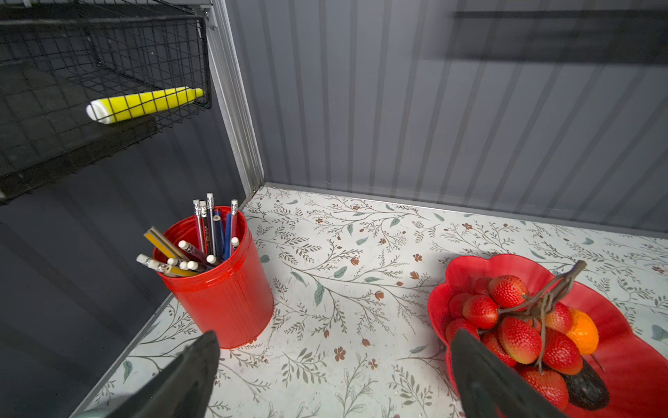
How far to go forward till I'm level with the red strawberry at [481, 309]?
=> 12.9 cm.
How far laterally do the gripper fingers have to travel to be aligned with the red strawberry at [481, 309]?
=> Right by 17.1 cm.
